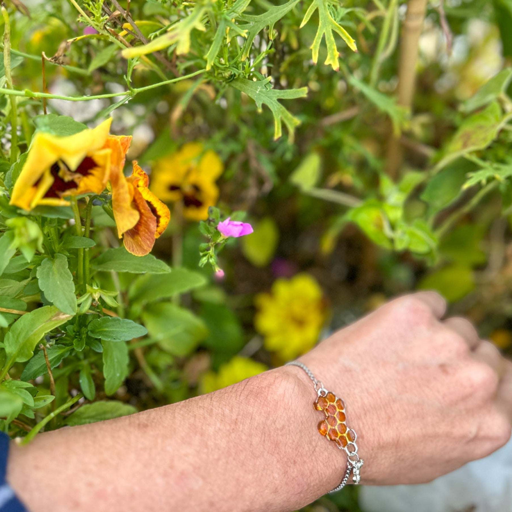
please estimate depth for the honeycomb charm @ (333, 420)
Give it in inches. Number only. 13.4
Report the depth value at the yellow pansy flower @ (63, 167). Give it in inches. Number only. 10.6
Assess if pixel (184, 189) is at a larger distance from the camera than pixel (485, 392). yes
